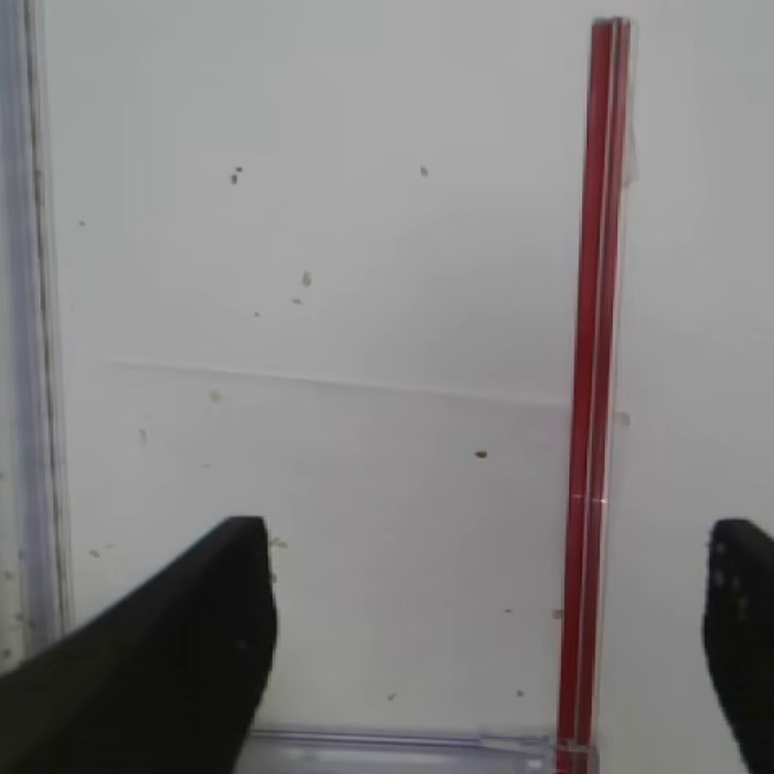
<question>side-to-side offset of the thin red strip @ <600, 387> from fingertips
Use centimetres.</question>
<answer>About 3.3 cm to the right.</answer>
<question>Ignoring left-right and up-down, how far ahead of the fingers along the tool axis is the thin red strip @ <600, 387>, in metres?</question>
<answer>Close to 0.112 m.</answer>
